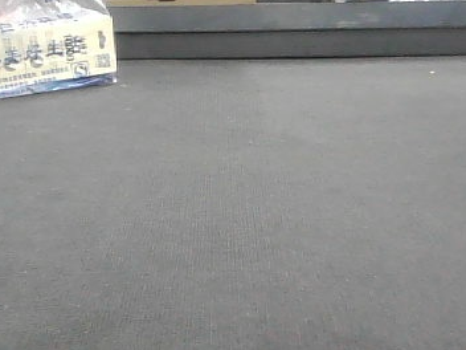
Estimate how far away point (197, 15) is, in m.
0.971
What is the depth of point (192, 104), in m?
0.771
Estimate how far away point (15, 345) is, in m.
0.325
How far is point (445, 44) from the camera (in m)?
0.979
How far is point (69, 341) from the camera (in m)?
0.328
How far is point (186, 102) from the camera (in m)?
0.769
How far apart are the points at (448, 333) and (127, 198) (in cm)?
26.2
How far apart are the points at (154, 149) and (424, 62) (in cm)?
53.3
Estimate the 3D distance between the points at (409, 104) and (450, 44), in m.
0.314
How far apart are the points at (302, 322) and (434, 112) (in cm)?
45.4
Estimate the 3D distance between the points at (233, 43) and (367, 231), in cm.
62.1
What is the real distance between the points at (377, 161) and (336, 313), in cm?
26.2
